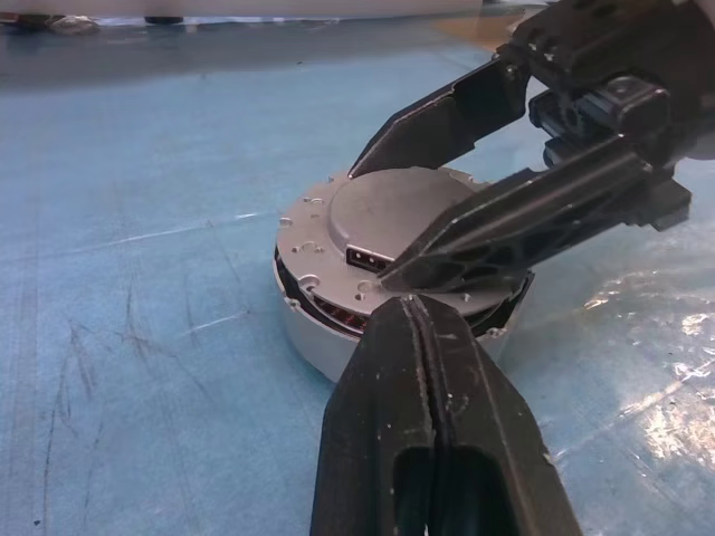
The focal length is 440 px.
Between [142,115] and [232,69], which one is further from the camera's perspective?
[232,69]

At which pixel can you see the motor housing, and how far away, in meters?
[325,347], 0.137 meters

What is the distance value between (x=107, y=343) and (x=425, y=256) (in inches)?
4.92

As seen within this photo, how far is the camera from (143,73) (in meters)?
0.413

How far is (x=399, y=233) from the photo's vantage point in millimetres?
141

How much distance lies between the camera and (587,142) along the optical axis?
12.8 centimetres

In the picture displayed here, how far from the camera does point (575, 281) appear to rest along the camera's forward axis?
20.2cm

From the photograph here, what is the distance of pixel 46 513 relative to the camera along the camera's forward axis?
0.118 m

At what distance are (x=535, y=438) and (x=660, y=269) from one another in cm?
19.4

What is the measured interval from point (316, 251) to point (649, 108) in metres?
0.099

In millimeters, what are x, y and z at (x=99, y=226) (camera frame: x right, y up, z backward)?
(-133, 23, -221)

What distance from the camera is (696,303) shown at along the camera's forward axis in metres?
0.194

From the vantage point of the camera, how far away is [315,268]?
0.139 m

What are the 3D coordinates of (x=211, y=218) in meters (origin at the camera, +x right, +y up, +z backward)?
(-0.078, 0.027, -0.230)

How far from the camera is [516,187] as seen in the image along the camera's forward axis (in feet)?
0.371

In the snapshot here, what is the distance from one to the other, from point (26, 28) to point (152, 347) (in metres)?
0.544

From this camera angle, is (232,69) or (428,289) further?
(232,69)

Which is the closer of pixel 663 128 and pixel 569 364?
pixel 663 128
